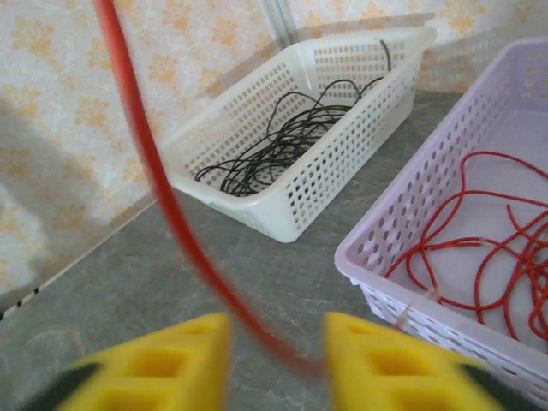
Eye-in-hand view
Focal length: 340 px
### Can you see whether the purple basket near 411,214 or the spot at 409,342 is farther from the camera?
The purple basket near 411,214

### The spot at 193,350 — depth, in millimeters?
69 millimeters

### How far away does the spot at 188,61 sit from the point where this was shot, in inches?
24.1 inches

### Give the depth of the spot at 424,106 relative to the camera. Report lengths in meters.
0.478 meters

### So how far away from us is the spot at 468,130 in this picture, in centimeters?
32.9 centimeters

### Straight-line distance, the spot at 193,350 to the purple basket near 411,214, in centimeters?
26.0 centimeters

